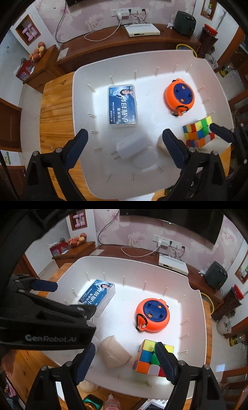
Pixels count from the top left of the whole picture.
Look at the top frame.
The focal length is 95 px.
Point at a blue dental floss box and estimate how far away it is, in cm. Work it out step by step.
Pixel: (122, 106)
Edges: (120, 85), (123, 125)
Size in the image = √((123 - 120)² + (125 - 85)²) = 40 px
Actual size ≈ 8.2 cm
Depth = focal length · actual size / size in the image = 95 · 8.2 / 40 = 19.5 cm
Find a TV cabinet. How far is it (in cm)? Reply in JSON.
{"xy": [124, 41], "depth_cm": 70.9}
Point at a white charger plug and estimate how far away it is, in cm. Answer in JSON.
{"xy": [131, 146], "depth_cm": 15.6}
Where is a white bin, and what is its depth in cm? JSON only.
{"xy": [80, 95], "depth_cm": 16.8}
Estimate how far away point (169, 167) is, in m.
0.15
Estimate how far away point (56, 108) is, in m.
0.23
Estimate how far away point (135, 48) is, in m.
0.81
